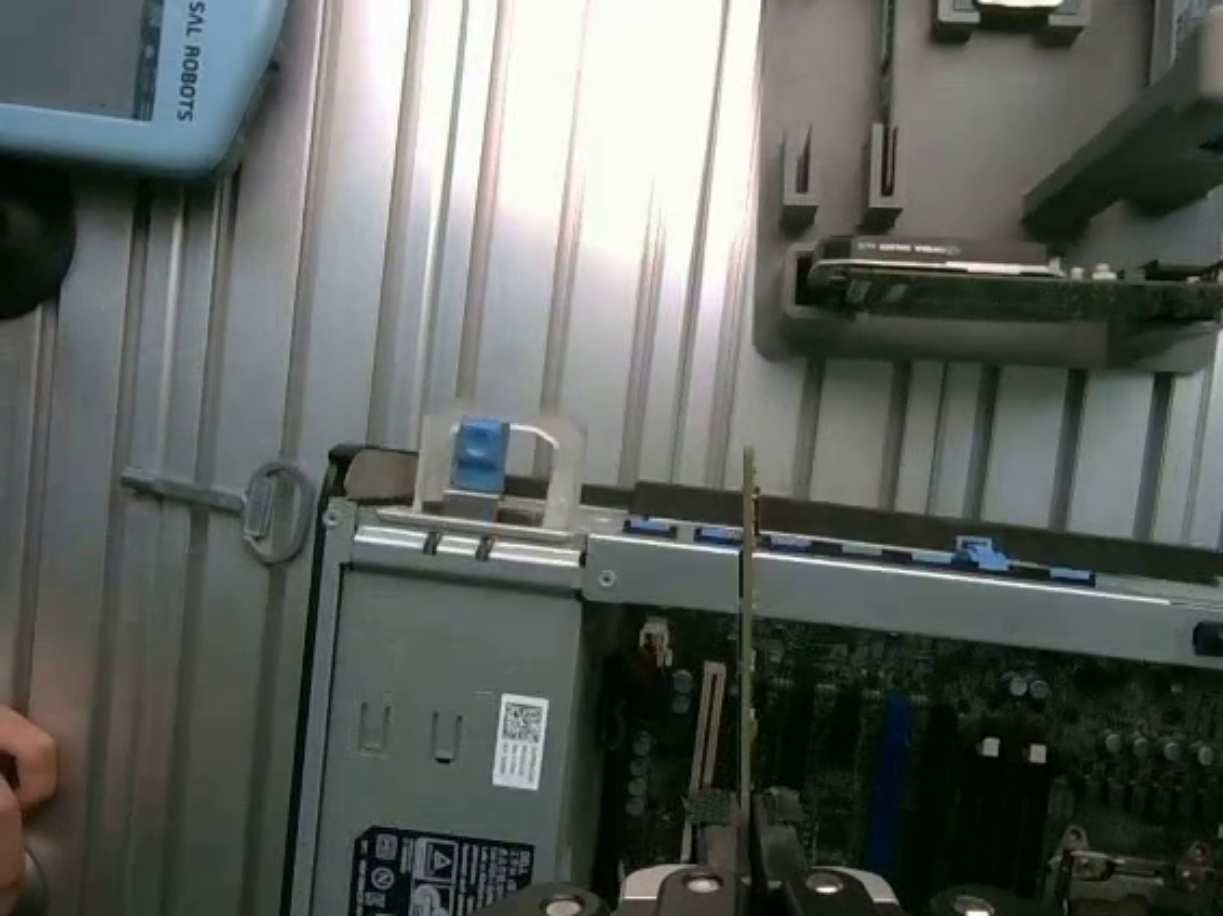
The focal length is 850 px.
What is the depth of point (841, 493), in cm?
38.9
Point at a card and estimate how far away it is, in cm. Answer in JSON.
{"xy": [973, 290], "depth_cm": 32.2}
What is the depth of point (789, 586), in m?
0.224
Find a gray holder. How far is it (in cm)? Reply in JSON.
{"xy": [865, 130], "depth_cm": 37.3}
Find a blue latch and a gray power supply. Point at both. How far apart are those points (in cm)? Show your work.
Blue latch: at (476, 454), depth ≈ 23.0 cm
Gray power supply: at (444, 737), depth ≈ 23.3 cm
Offset in the image plane ≈ 7.8 cm
Depth offset = 23.3 − 23.0 = 0.3 cm
Straight-line distance = √(offset in the image plane² + depth offset²) = √(7.8² + 0.3²) = 7.8 cm
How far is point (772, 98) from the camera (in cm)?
37.6
